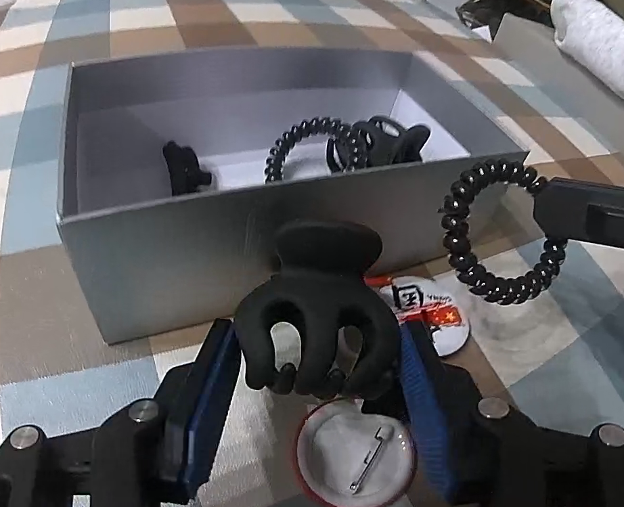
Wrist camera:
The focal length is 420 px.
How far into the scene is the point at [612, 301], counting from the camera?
20.6cm
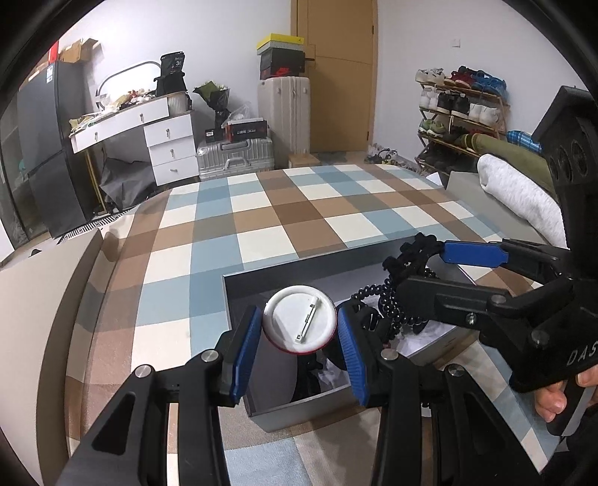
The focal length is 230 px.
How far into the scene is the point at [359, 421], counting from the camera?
12.8cm
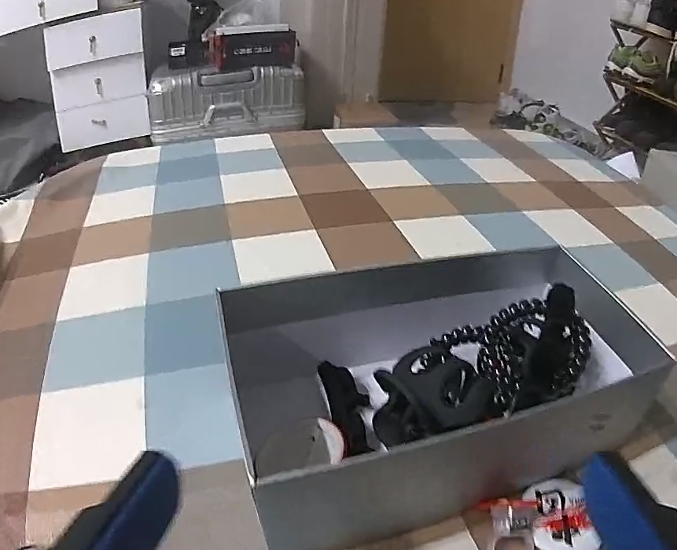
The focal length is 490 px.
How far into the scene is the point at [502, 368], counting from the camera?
20.6cm
